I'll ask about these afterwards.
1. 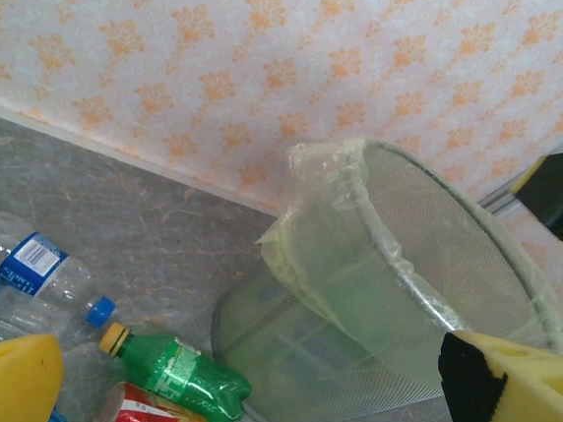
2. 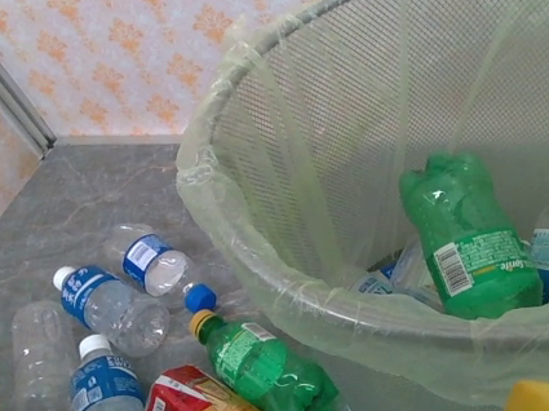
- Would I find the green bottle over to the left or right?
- right
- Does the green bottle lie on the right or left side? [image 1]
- left
